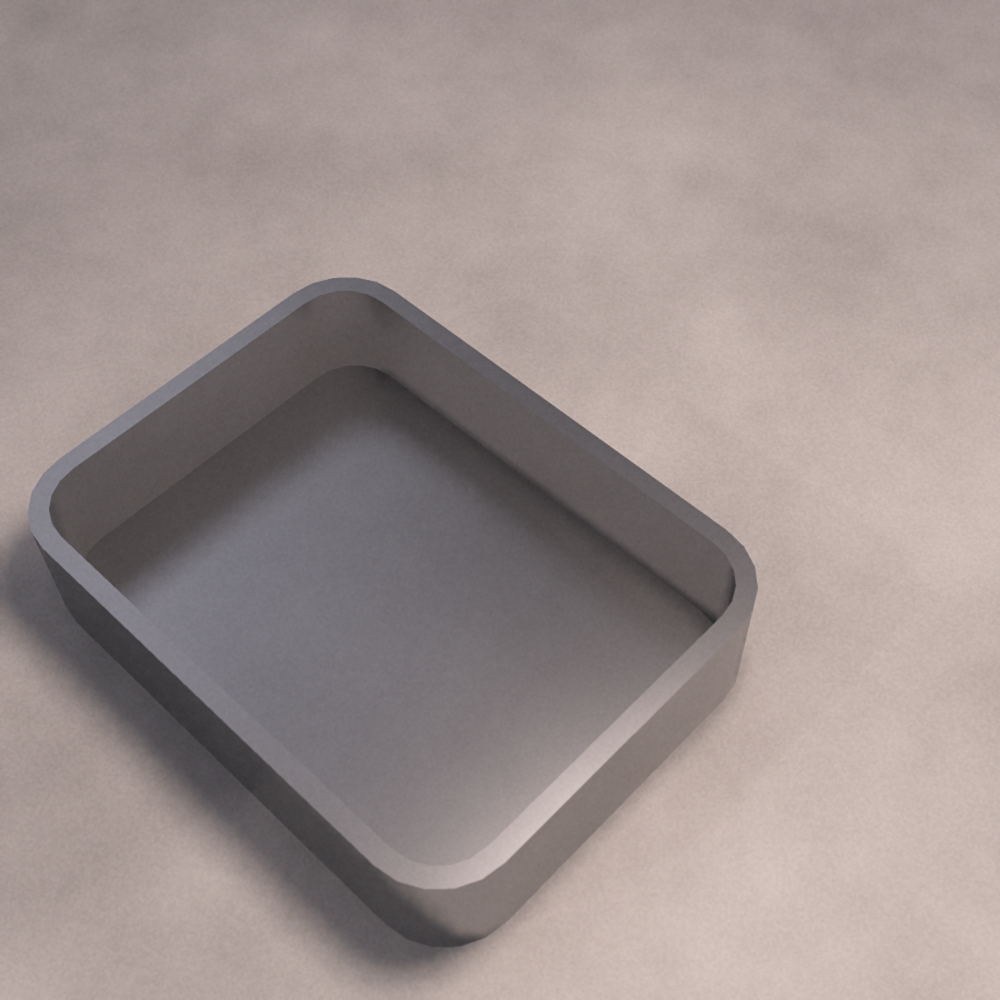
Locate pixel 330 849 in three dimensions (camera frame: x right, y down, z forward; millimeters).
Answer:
(-30, 61, 261)

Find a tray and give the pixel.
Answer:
[398, 599]

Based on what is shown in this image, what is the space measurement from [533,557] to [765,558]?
49 millimetres

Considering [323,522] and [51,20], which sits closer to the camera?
[323,522]

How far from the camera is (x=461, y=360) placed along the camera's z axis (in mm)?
309

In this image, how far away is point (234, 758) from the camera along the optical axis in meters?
0.273

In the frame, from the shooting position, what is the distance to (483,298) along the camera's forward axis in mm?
357

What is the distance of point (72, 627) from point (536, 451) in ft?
0.333

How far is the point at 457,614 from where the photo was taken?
30.1cm

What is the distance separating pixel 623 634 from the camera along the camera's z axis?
29.8 centimetres

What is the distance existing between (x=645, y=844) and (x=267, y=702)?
0.077 meters

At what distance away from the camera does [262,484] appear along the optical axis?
0.321m

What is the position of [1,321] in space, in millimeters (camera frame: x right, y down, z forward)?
(-118, -42, 354)

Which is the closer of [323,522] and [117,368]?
[323,522]

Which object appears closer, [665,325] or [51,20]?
[665,325]

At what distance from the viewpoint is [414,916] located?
254 millimetres

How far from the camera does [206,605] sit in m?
0.303

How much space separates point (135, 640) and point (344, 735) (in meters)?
0.044
